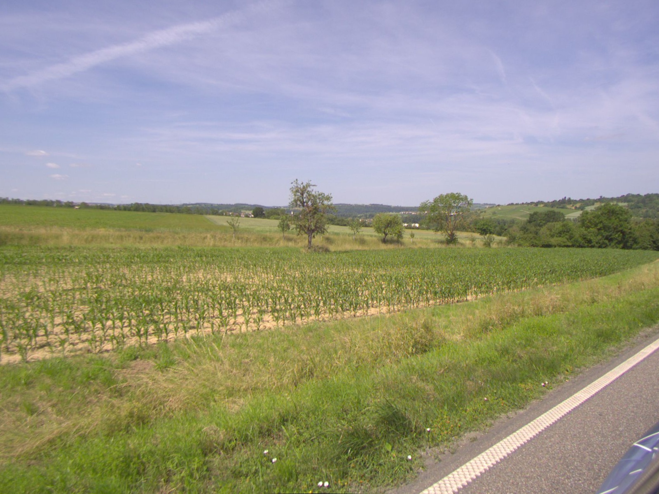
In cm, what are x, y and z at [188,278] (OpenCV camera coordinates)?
(-520, 110, 1490)

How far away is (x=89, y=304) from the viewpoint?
9531 mm

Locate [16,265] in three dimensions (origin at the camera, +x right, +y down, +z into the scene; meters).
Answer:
(-13.53, 0.76, 17.29)

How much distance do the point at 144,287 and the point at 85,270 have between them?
473 centimetres

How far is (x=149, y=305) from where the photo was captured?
979 cm

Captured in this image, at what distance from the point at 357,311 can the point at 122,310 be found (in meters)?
6.14

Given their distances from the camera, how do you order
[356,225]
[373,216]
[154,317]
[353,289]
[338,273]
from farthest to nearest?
[373,216], [356,225], [338,273], [353,289], [154,317]

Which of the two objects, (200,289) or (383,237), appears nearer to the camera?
(200,289)

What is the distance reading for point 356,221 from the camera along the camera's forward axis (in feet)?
222

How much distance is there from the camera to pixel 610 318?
321 inches

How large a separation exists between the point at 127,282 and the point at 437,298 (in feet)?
35.2

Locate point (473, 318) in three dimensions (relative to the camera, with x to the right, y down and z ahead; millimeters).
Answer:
(3874, 1851, 11186)

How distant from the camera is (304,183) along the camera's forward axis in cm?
3829

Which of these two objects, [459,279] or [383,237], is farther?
[383,237]

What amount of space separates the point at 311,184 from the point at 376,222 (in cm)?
3652

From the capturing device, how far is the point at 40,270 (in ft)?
49.5

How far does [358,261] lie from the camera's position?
27057 mm

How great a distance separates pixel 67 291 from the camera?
12.0 metres

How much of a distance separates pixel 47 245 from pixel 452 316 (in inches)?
1047

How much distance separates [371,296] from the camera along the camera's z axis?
1188 centimetres

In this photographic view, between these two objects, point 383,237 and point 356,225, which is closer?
point 356,225

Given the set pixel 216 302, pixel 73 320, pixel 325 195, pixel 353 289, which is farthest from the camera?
pixel 325 195

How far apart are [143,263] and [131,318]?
36.8 ft
